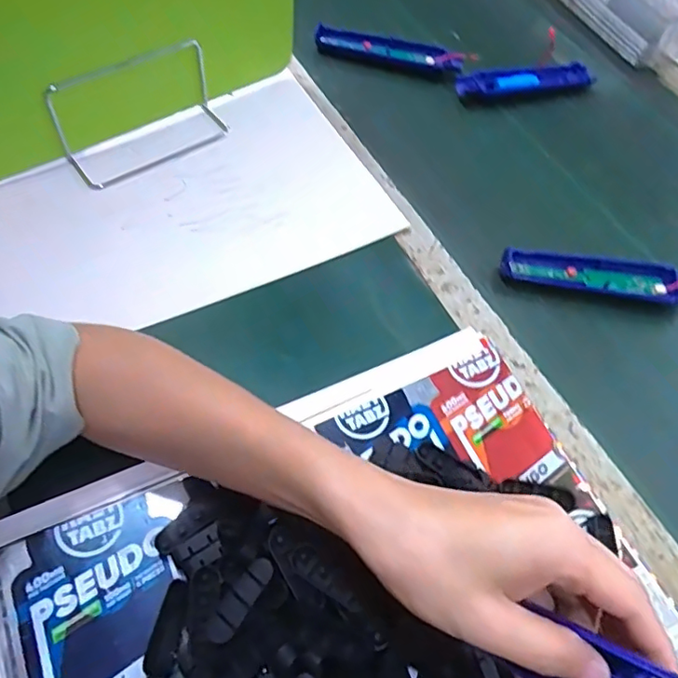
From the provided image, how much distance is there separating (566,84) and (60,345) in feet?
2.040

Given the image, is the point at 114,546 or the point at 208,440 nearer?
the point at 208,440

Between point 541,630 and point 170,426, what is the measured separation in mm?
207

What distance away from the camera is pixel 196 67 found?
0.551 meters

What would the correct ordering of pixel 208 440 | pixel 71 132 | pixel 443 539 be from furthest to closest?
pixel 71 132
pixel 208 440
pixel 443 539

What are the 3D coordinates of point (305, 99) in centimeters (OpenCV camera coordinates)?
(-3.8, -26.6, 61.9)

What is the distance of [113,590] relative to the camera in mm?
336

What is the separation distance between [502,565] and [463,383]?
0.651 ft

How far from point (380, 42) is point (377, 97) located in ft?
0.203

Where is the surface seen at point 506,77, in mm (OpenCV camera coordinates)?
(193, -301, 646)

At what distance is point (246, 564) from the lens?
0.321 metres

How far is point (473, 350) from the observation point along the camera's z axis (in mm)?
440

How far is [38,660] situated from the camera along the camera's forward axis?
315 mm

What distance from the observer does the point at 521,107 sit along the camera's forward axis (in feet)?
2.111

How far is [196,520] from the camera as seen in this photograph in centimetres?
35.6

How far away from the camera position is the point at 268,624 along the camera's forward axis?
312mm

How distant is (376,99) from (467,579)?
0.584 meters

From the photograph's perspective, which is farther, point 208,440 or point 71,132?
point 71,132

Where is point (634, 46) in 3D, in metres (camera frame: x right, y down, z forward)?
(0.372, -0.369, 0.707)

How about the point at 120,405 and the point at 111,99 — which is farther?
the point at 111,99

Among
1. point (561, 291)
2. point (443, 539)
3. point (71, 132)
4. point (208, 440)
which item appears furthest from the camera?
point (71, 132)

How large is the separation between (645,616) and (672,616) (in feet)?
0.503

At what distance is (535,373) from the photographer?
18.06 inches
